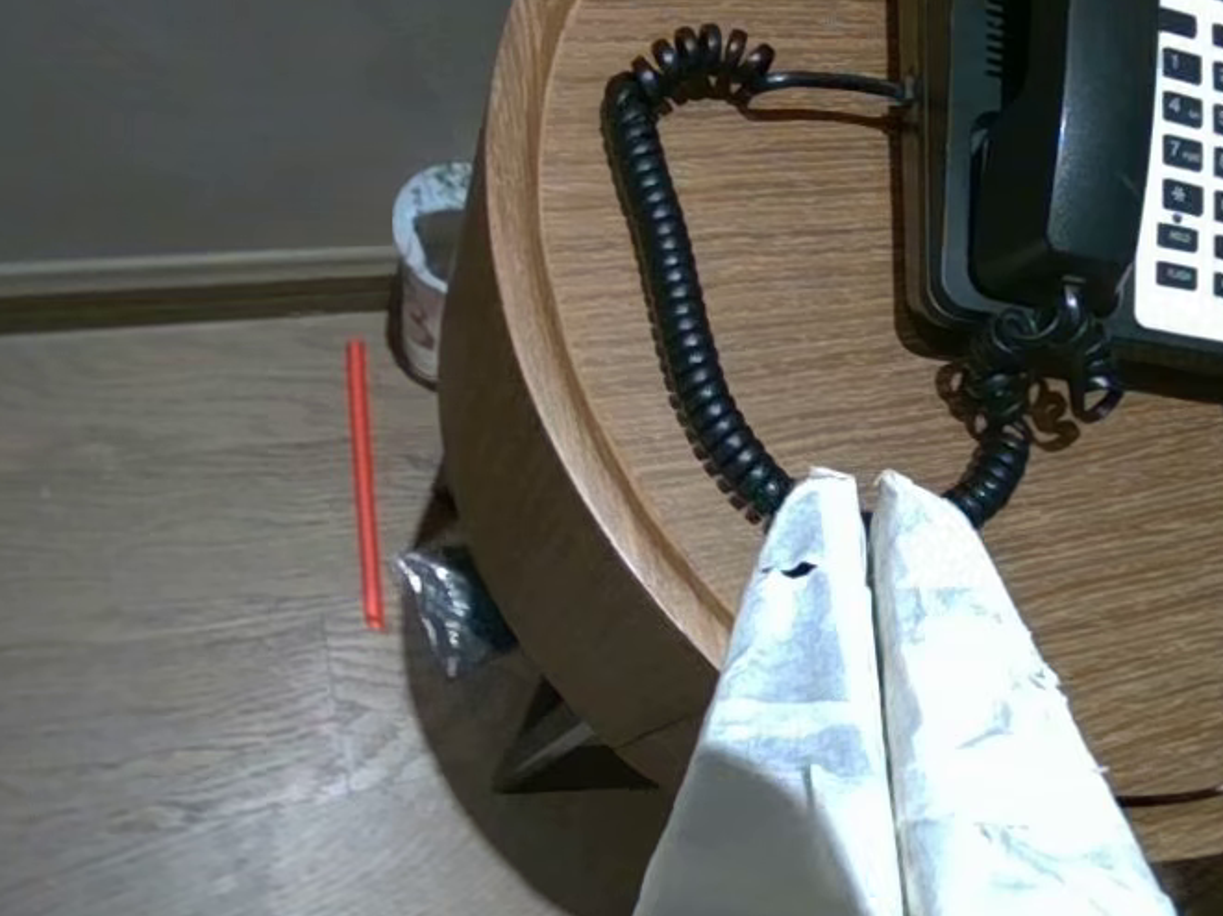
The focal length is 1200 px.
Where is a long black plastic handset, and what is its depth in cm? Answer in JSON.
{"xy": [1055, 230], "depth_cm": 34.2}
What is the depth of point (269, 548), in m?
0.886
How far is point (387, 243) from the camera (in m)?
0.912
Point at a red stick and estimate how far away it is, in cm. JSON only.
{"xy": [356, 350], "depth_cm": 94.6}
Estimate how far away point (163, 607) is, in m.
0.852
